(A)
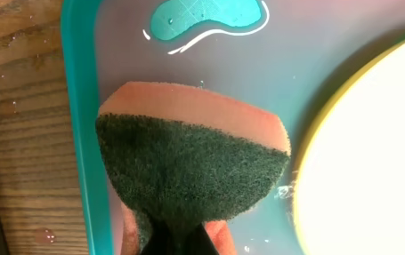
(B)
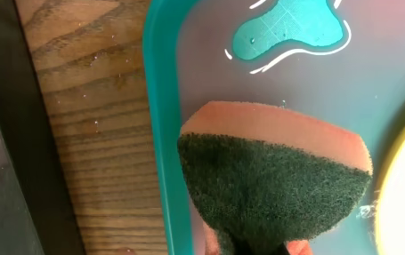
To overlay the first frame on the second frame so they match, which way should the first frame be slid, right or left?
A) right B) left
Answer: A
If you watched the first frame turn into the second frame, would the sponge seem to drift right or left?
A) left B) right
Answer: B
